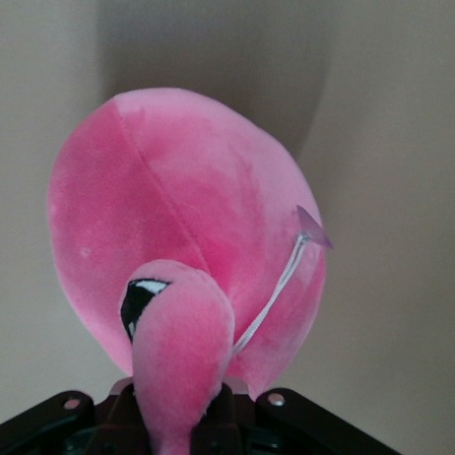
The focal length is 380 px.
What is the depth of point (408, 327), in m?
0.45
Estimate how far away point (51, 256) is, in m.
0.34
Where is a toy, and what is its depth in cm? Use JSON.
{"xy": [189, 237], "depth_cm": 16.5}
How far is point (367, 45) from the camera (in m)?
0.28
